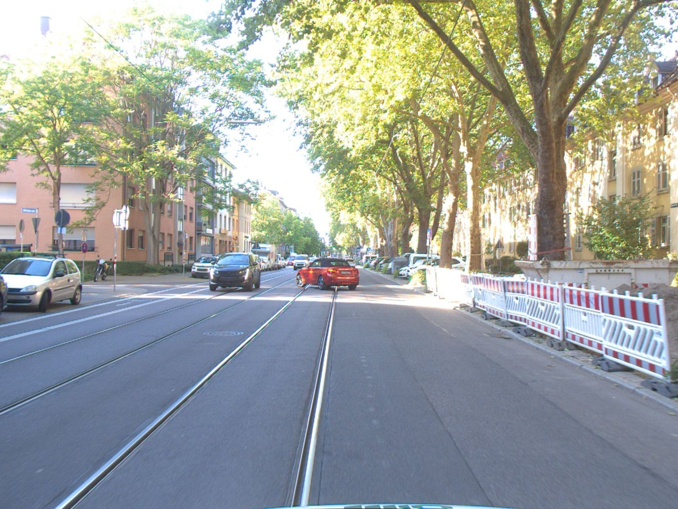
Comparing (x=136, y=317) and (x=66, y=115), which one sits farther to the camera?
(x=66, y=115)

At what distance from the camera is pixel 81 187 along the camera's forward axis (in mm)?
48602

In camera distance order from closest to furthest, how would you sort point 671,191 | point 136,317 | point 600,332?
point 600,332, point 136,317, point 671,191

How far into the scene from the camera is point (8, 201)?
48.6m

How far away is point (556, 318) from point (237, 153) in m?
45.5

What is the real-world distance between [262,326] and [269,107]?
124ft

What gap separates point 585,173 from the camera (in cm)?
4978

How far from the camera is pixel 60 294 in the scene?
798 inches

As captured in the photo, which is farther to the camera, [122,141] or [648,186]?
[122,141]

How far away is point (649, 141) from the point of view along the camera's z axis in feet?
130

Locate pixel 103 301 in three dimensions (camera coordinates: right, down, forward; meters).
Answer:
(-7.90, 1.51, 23.29)

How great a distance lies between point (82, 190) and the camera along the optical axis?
1914 inches

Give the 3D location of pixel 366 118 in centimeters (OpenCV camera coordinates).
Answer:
(120, -553, 2917)

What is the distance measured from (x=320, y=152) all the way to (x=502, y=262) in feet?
67.2

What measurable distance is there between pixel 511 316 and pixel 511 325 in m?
0.23

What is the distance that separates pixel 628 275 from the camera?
15.7 m

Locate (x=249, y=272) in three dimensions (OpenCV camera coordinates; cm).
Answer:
(-390, 75, 3014)

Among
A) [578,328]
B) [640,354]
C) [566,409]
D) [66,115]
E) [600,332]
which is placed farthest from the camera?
[66,115]

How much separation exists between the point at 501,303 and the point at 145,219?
42.1 metres

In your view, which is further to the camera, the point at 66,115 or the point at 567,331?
the point at 66,115

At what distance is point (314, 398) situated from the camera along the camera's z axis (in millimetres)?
7526

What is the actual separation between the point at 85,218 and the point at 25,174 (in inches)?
329

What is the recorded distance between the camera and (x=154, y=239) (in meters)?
48.3
